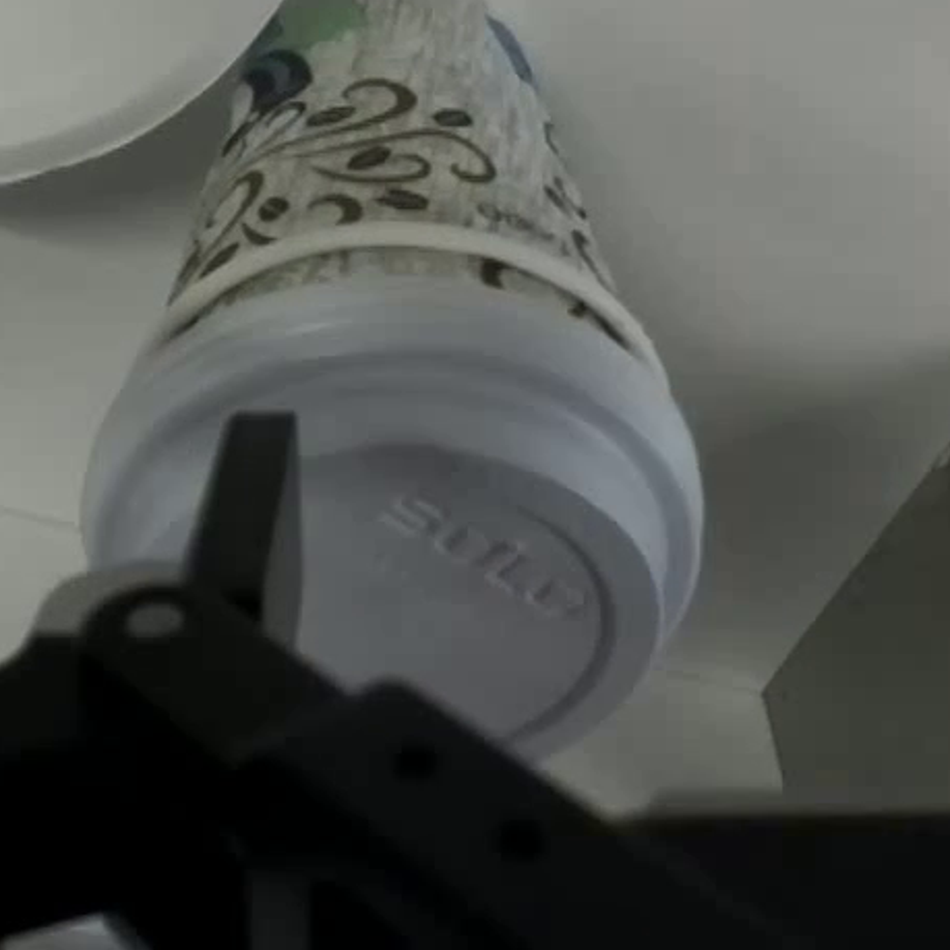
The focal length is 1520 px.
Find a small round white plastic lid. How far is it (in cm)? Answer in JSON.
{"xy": [495, 446], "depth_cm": 19.0}
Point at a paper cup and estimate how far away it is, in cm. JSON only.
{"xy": [394, 305], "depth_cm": 19.5}
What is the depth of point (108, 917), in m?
0.118
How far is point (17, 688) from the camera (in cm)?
11.5
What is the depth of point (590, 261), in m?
0.233
